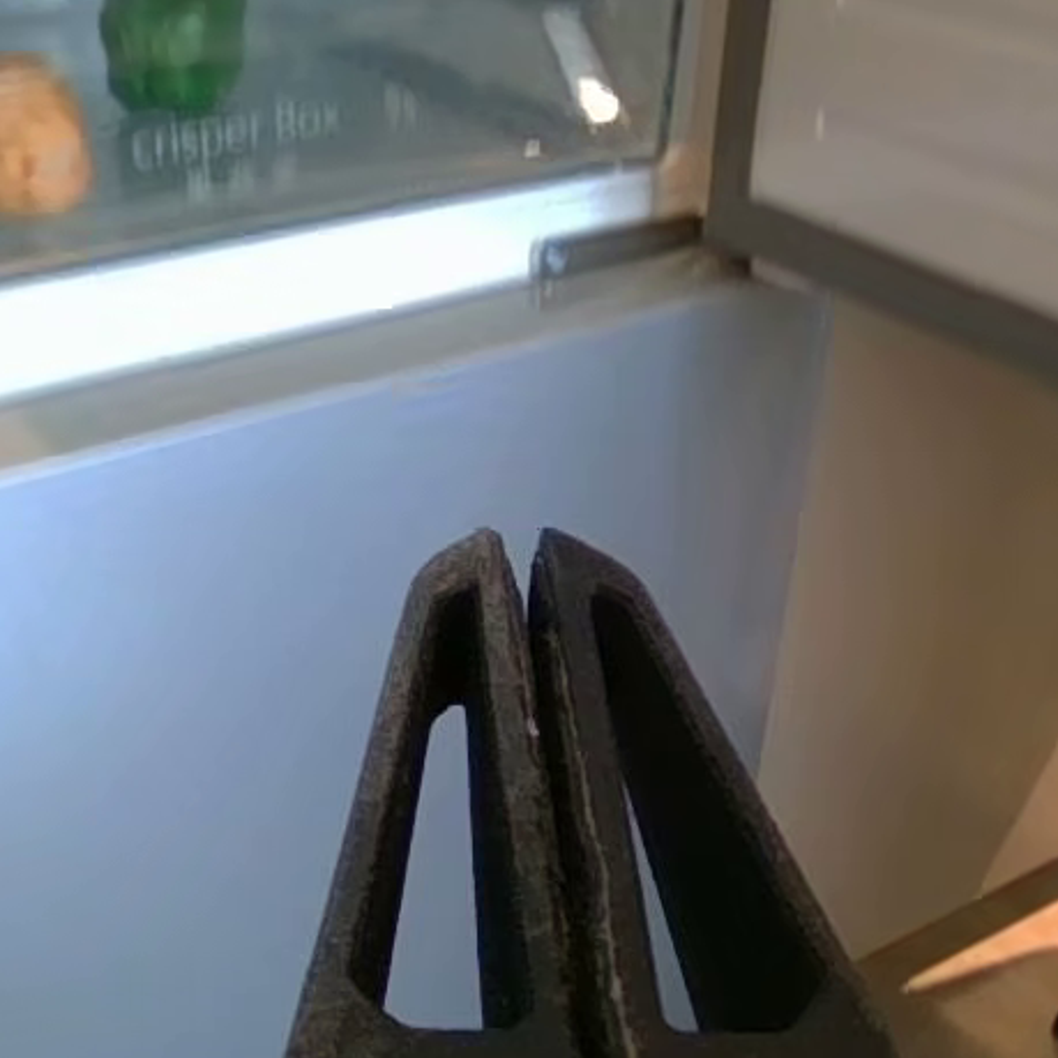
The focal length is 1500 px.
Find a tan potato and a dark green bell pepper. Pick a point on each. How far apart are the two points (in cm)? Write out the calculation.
Tan potato: pixel (8, 118), depth ≈ 58.6 cm
Dark green bell pepper: pixel (171, 19), depth ≈ 60.7 cm
Difference across the image ≈ 7.7 cm
Depth difference = 60.7 - 58.6 = 2.1 cm
Total distance = √(difference across the image² + depth difference²) = √(7.7² + 2.1²) = 8.0 cm
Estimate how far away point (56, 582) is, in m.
0.605
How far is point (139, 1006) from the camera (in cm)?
74.7
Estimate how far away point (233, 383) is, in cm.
63.9
